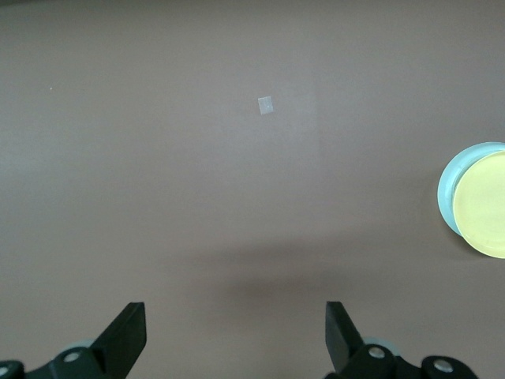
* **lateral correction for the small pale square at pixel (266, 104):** Right.
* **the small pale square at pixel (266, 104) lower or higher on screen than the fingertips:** Higher.
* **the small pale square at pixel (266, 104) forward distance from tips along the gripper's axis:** 40.6 cm.
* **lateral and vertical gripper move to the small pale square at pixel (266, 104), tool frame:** Right by 3.0 cm, then up by 18.7 cm.
